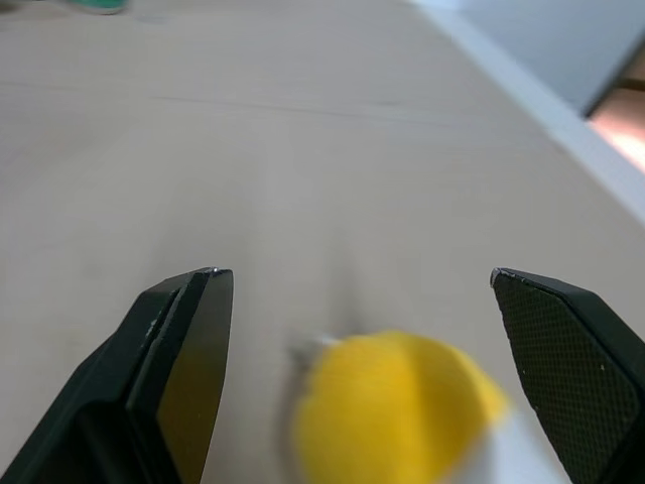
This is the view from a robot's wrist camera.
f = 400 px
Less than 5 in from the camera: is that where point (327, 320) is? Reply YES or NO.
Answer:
NO.
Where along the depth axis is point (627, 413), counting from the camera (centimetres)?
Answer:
6.0 cm.
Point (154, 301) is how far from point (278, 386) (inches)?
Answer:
3.0 in.
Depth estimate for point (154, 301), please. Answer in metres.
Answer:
0.072 m.
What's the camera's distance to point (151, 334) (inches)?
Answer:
2.6 in.
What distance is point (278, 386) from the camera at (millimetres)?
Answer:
135 mm.
